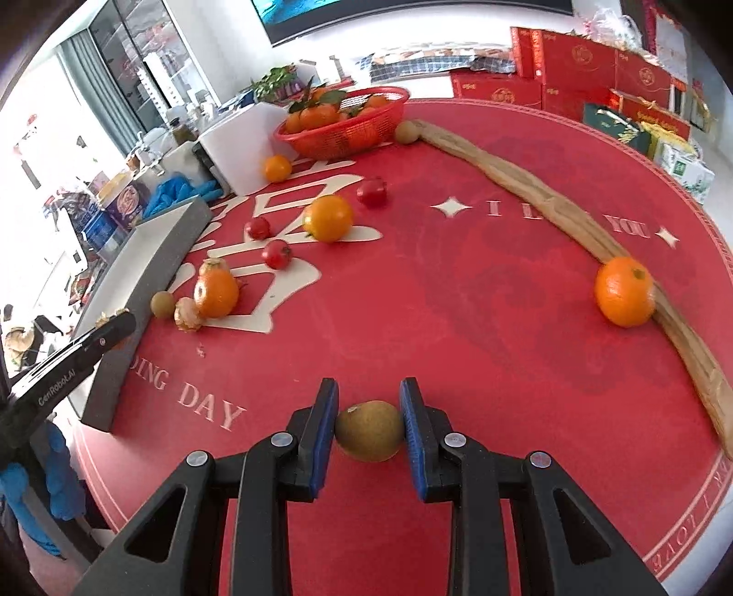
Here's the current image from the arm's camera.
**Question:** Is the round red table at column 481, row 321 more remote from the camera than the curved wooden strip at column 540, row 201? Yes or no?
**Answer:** no

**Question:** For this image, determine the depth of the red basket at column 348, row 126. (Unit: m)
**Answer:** 0.23m

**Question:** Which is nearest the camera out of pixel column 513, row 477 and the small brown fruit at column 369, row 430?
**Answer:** pixel column 513, row 477

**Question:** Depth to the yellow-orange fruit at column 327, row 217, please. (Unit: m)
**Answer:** 0.18m

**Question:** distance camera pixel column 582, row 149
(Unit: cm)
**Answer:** 20cm

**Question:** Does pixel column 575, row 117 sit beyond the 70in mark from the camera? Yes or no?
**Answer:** no

